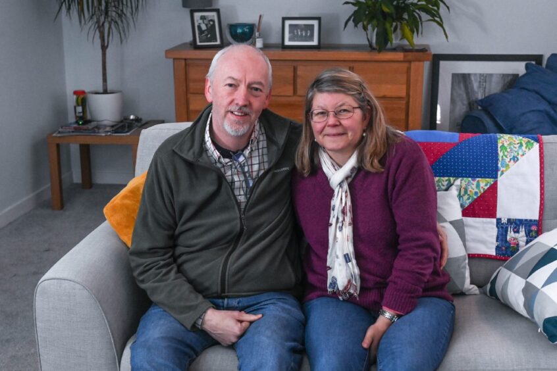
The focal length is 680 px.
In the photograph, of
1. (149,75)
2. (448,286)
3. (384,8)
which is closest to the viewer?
(448,286)

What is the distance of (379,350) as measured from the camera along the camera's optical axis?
63.9 inches

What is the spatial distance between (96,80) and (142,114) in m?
0.37

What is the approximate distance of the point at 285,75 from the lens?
387 cm

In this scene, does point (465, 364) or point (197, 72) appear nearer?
point (465, 364)

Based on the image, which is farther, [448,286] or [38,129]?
[38,129]

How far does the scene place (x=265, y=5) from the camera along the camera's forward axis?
170 inches

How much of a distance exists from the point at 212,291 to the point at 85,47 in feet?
10.2

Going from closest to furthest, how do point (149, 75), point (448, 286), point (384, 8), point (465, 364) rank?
point (465, 364) → point (448, 286) → point (384, 8) → point (149, 75)

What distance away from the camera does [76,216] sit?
3.94m

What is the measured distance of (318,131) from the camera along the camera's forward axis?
1787mm

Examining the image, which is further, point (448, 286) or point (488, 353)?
point (448, 286)

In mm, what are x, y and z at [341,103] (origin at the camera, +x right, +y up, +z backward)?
(162, 212, -1766)

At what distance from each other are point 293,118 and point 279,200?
2147mm

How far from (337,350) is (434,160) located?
2.39 feet

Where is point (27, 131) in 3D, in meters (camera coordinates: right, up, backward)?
(-1.49, 0.32, -4.07)

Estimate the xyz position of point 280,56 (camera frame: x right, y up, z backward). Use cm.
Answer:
(1, 72, -383)

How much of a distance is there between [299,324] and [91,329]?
0.52m

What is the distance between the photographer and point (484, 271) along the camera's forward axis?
80.4 inches

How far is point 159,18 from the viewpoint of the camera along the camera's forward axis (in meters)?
4.39

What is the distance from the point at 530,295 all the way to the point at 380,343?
0.42 metres

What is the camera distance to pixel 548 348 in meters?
1.64

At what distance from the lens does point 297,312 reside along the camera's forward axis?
5.80ft
